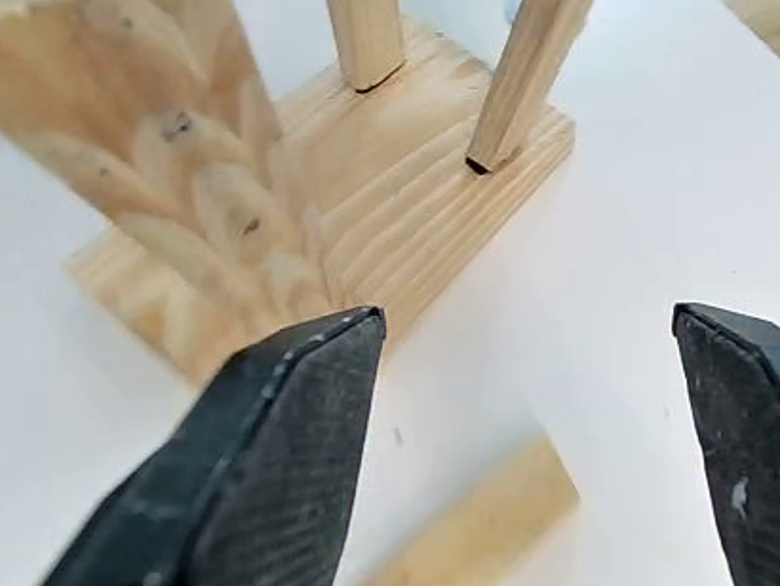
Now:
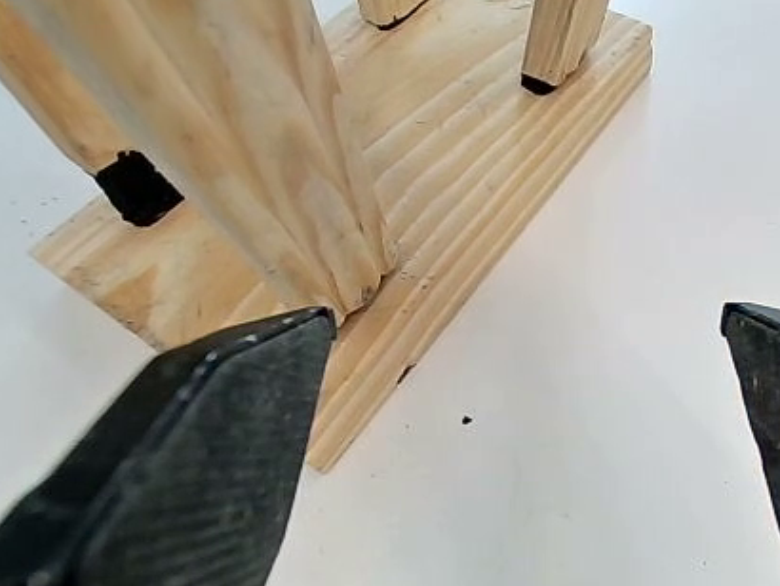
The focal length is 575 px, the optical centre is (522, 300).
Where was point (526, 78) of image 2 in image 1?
[469, 160]
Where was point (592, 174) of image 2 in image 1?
[513, 238]
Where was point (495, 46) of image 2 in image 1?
[450, 123]
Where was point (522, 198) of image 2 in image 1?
[454, 261]
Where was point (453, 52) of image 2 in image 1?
[415, 124]
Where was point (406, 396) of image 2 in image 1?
hidden
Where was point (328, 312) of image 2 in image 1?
on the gripper
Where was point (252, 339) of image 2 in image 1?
on the gripper
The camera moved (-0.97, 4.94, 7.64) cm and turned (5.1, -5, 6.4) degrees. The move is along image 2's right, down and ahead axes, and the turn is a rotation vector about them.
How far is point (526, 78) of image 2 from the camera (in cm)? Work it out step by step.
Same point in image 1: (469, 160)
Lens distortion: small
Corrected for the turn = (469, 160) rotated by (-5.1, 5, -6.4) degrees = (508, 218)
Parallax in y = 218 - 78 = 140 px
Pixels from centre = 218 - 300 = -82 px
Depth = (focal length × move down - pixels from centre × move ahead) / parallax = (575 × 4.94 - (-82) × 7.64) / 140 = (2840.5 - (-626.48)) / 140 = 3466.98 / 140 = 24.8 cm
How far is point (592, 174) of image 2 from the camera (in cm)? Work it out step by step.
Same point in image 1: (513, 238)
Lens distortion: small
Corrected for the turn = (513, 238) rotated by (-5.1, 5, -6.4) degrees = (559, 288)
Parallax in y = 288 - 174 = 114 px
Pixels from centre = 288 - 300 = -12 px
Depth = (focal length × move down - pixels from centre × move ahead) / parallax = (575 × 4.94 - (-12) × 7.64) / 114 = (2840.5 - (-91.68)) / 114 = 2932.18 / 114 = 25.7 cm
